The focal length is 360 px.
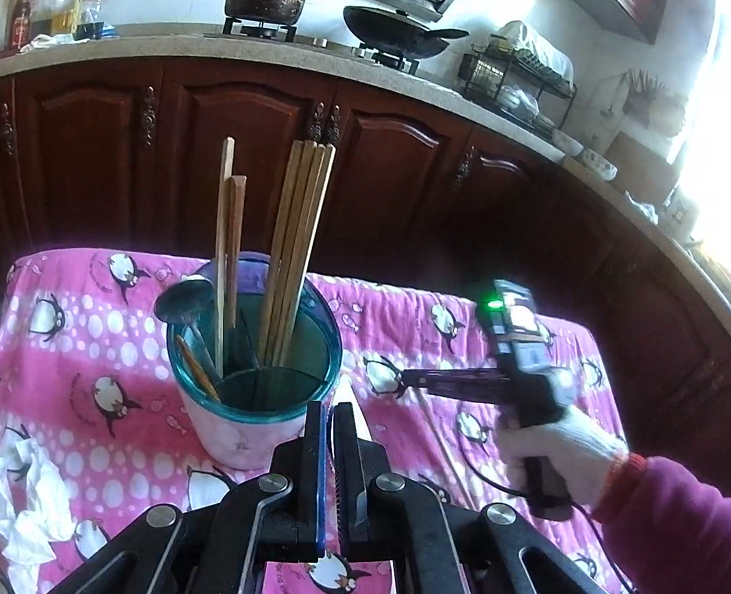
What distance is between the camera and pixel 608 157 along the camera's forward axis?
1.31 metres

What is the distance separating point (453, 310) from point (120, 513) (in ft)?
1.40

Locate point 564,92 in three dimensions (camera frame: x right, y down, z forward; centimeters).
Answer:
(90.4, -92.2, 122.3)

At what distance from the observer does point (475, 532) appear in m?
0.07

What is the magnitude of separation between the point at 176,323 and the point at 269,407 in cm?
9.3

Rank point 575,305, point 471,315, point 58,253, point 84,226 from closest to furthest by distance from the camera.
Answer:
point 58,253, point 471,315, point 84,226, point 575,305

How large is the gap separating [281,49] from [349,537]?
2.723 ft

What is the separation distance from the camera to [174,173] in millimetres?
750

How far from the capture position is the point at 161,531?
0.05 m

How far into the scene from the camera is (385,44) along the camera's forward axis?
0.86 m

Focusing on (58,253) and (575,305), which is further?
(575,305)

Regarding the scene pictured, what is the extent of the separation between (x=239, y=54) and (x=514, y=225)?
1015 millimetres

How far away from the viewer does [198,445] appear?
26.5 centimetres

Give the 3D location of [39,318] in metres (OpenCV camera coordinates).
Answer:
(-0.332, 0.013, 0.253)

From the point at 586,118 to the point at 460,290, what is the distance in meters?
1.17

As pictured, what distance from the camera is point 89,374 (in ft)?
0.84

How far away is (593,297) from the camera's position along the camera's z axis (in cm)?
93.2

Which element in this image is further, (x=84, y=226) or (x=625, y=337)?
(x=625, y=337)

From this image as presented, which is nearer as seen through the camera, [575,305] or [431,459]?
[431,459]

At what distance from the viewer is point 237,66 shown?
2.069 feet

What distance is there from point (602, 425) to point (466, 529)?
53.8cm

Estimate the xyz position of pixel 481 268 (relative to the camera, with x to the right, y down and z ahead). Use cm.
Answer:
(43.7, -11.2, 130.2)

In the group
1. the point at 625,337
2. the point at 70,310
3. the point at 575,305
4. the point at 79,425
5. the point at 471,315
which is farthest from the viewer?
the point at 575,305
